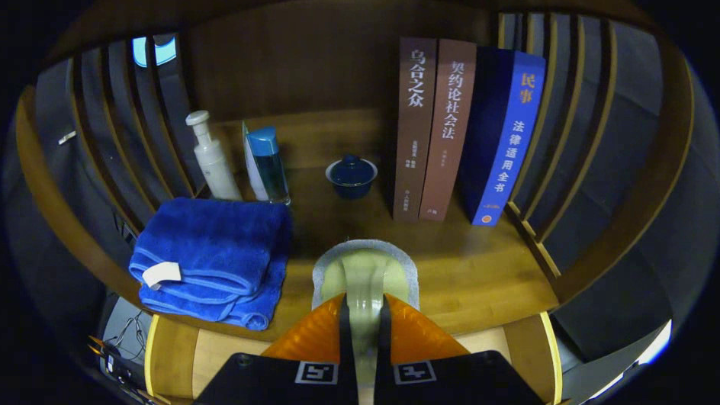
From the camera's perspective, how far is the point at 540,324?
8.19 inches

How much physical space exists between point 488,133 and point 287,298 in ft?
1.043

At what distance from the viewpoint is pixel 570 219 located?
599 mm

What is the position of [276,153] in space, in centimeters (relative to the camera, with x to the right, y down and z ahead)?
(-10.9, -7.2, 30.6)

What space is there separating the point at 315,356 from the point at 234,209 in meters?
0.247

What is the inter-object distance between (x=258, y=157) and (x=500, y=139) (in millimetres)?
294

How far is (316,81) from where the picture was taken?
0.345 metres

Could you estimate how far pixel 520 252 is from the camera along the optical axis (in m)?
0.278

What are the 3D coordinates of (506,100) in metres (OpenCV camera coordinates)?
(0.151, -0.121, 0.206)

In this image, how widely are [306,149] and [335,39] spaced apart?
8.91 inches

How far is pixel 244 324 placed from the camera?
210 mm

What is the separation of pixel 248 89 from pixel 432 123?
1.002 feet

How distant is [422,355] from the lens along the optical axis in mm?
75

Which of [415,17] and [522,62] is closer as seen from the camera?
[522,62]

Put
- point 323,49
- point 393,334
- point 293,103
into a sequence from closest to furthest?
point 393,334 → point 323,49 → point 293,103

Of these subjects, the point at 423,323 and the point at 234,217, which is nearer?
the point at 423,323

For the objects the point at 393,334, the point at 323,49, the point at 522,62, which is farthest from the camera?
the point at 323,49

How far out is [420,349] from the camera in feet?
0.260

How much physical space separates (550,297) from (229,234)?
0.381 metres

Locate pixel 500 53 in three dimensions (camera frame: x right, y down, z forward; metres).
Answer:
(0.151, -0.185, 0.190)

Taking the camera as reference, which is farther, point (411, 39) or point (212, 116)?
point (212, 116)

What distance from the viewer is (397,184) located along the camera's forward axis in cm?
30.0

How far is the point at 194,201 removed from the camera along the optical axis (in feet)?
0.898
